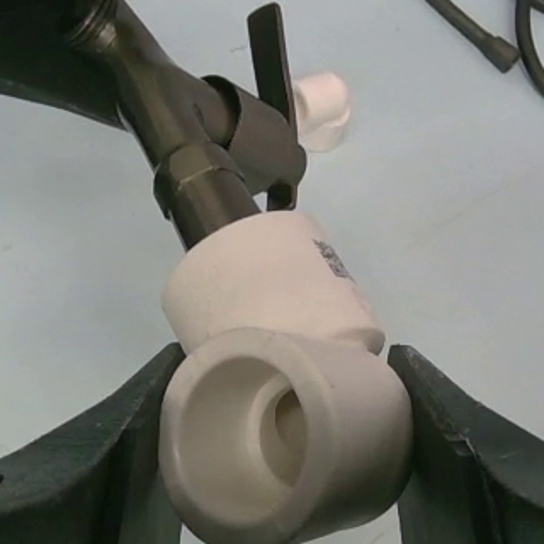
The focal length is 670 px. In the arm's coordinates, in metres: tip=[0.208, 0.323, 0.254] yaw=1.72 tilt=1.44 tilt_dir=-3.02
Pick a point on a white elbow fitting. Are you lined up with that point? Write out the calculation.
White elbow fitting: at (286, 410)
Going straight down, the gripper lands at: (291, 357)
Gap right in the picture ≈ -0.009 m
Gap up in the picture ≈ -0.026 m
Picture right, in the arm's axes = (cos(yaw), sin(yaw)) = (cos(1.72), sin(1.72)) = (-0.149, 0.989)
Picture up, in the arm's axes = (-sin(yaw), cos(yaw)) = (-0.989, -0.149)
Move = gap right × picture right + gap up × picture up = -0.009 × (-0.149, 0.989) + (-0.026) × (-0.989, -0.149) = (0.027, -0.005) m
Target = tip + move = (0.208, 0.323) + (0.027, -0.005) = (0.235, 0.318) m
Length of the move = √(0.027² + (-0.005)²) = 0.027 m
Lined up (within 0.02 m)? 0.027 ≥ 0.02, so no
